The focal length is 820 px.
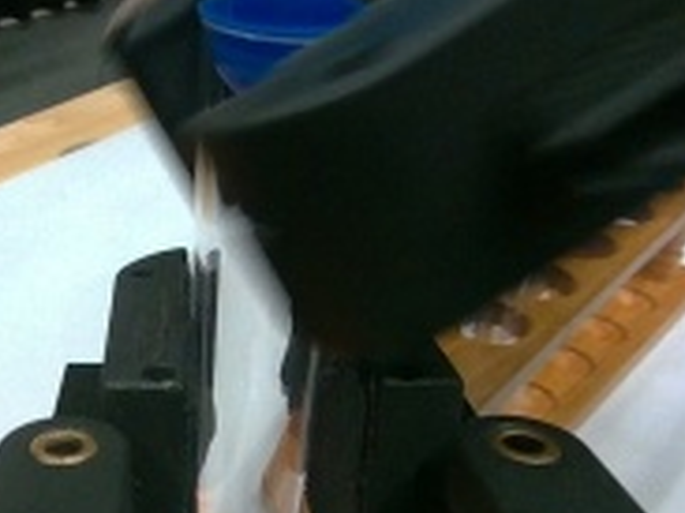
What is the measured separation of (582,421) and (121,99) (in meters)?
0.413

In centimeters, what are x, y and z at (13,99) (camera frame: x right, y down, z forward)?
(-83.8, -40.6, 197.5)

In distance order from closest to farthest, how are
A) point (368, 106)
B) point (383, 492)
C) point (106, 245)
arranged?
point (368, 106) → point (383, 492) → point (106, 245)

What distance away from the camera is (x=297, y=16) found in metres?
0.064

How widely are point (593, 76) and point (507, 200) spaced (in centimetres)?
1.0

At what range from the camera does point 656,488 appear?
0.321 meters

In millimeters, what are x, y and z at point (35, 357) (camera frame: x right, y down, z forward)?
(-132, 44, 333)

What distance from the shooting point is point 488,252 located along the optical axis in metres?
0.066

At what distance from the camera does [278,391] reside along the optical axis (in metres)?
0.077

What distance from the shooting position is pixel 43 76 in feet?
6.903

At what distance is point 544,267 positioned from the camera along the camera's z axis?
0.072 metres

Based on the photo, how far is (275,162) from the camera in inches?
2.29

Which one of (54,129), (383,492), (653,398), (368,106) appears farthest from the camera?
(54,129)

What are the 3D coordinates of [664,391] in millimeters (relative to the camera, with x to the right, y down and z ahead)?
(129, 56, 366)

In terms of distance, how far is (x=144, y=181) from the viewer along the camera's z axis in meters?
0.466

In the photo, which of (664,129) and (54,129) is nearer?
(664,129)

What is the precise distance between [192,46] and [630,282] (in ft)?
1.179

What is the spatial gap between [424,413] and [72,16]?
2677 millimetres

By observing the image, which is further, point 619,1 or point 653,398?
point 653,398

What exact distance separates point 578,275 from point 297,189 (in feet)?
0.749

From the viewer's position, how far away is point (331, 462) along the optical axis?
0.274 feet

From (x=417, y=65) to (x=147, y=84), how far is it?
0.094ft

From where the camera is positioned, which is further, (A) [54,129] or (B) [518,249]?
(A) [54,129]
